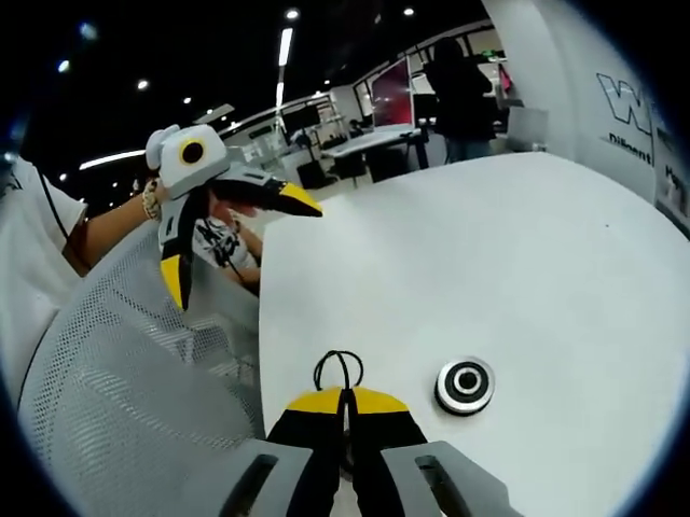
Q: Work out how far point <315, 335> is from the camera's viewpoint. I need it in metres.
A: 0.215 m
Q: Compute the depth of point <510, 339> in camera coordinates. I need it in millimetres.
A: 147 mm
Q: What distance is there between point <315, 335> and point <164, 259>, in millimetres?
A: 162 mm
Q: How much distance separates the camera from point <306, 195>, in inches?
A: 8.1 in
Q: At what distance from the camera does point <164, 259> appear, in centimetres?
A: 15.3 cm
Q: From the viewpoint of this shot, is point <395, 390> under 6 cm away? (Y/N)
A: N
